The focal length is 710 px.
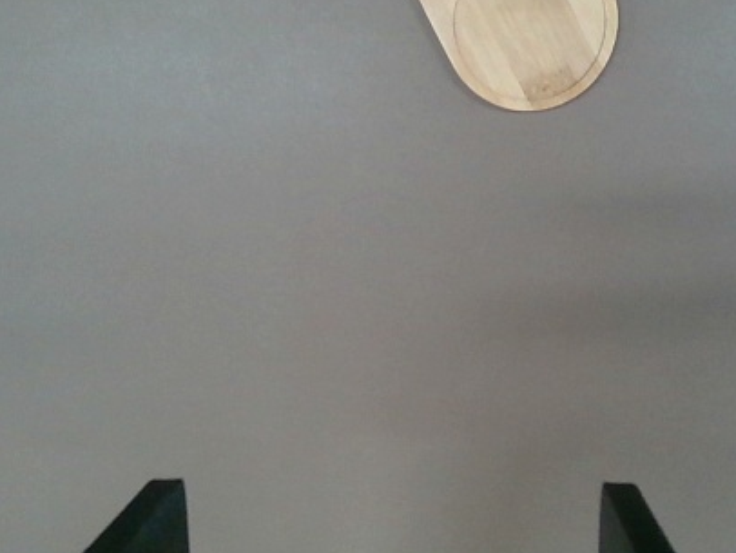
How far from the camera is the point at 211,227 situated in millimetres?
614

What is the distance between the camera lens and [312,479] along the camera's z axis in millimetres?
656

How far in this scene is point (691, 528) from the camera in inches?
24.61

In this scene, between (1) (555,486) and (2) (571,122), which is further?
(1) (555,486)

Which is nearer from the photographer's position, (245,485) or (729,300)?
(729,300)

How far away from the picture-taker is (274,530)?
67.2 centimetres

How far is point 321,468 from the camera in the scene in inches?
25.70

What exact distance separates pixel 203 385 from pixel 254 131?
0.755 ft

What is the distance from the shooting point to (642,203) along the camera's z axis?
567 millimetres

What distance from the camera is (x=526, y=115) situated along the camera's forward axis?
22.17 inches

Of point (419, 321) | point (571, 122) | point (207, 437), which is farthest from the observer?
point (207, 437)

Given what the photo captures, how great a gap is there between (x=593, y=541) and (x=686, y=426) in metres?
0.138

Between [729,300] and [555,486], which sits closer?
[729,300]

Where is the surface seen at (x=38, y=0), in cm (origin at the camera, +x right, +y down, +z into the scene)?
(-26.6, -22.4, 58.9)

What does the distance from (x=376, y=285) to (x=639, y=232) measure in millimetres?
228

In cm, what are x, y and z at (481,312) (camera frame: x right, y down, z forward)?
(9.8, 3.1, 60.3)

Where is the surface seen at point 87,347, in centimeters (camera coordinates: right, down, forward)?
(-24.7, 6.2, 65.1)

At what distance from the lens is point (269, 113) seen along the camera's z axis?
1.927 ft

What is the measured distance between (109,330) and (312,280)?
7.40 inches

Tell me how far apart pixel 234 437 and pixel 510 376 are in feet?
0.838

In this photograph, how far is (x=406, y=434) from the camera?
0.636m

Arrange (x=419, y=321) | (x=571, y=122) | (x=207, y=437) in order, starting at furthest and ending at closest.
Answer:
1. (x=207, y=437)
2. (x=419, y=321)
3. (x=571, y=122)

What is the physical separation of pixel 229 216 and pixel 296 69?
0.445 feet
